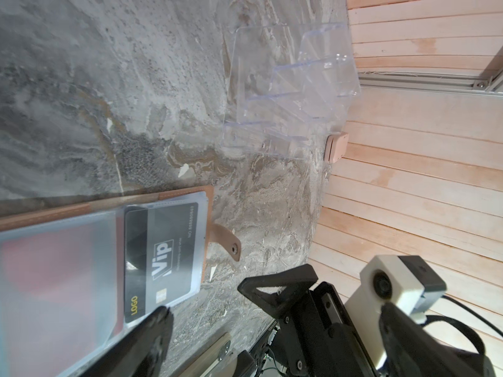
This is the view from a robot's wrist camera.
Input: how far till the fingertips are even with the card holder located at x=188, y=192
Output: 10.7 cm
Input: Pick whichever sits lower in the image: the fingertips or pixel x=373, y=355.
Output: Pixel x=373, y=355
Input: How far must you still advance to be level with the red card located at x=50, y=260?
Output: 2.5 cm
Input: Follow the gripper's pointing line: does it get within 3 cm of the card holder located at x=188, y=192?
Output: No
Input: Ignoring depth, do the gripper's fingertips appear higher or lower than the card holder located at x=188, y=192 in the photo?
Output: Lower
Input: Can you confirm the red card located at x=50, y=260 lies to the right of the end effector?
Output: No
